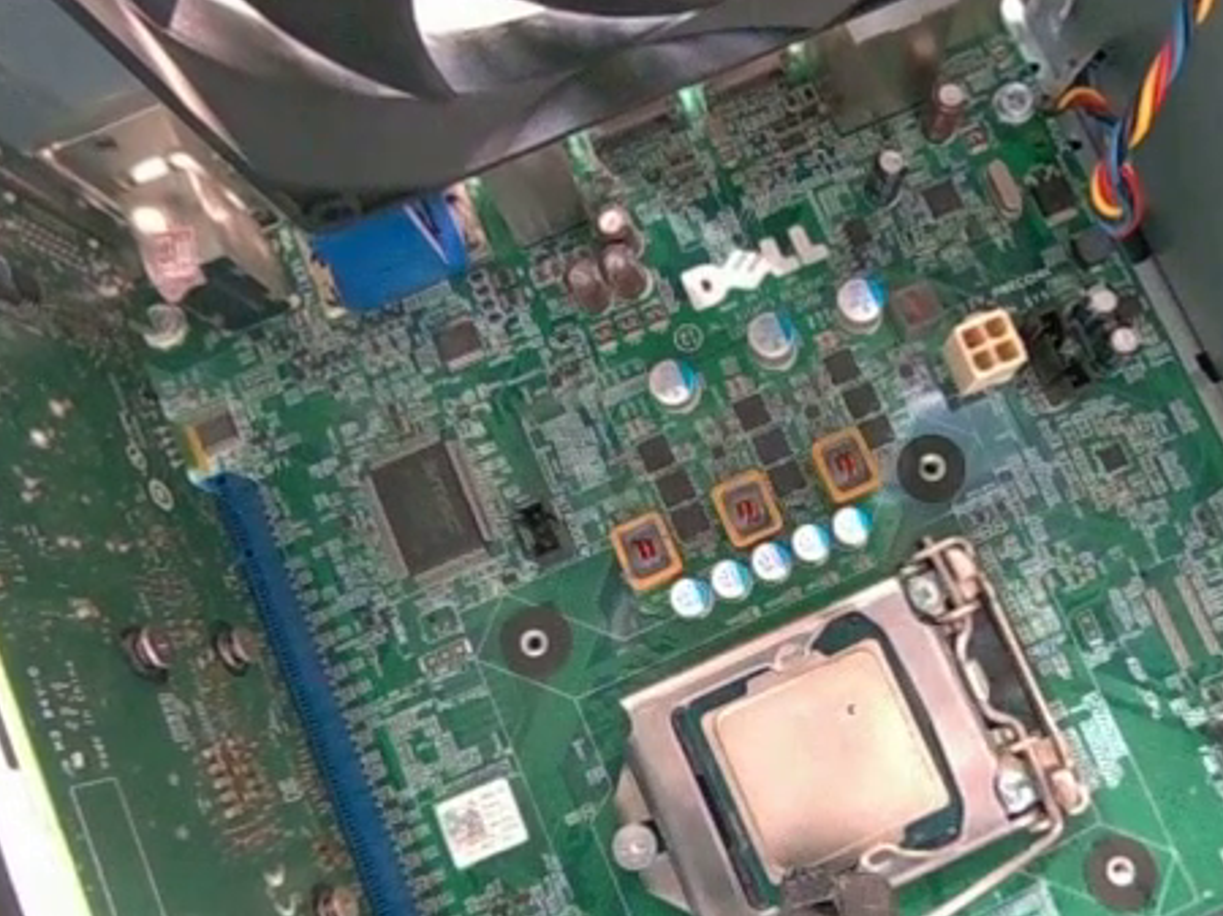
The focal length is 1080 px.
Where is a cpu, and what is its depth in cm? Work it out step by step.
Location: (827, 762)
Endpoints: (735, 801), (915, 722)
Size in pixels = √((915 - 735)² + (801 - 722)²) = 197 px
Actual size ≈ 3.2 cm
Distance from the camera = focal length × actual size / size in pixels = 1080 × 3.2 / 197 = 17.5 cm
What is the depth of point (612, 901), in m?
0.18
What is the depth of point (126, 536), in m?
0.15
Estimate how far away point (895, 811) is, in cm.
17.6
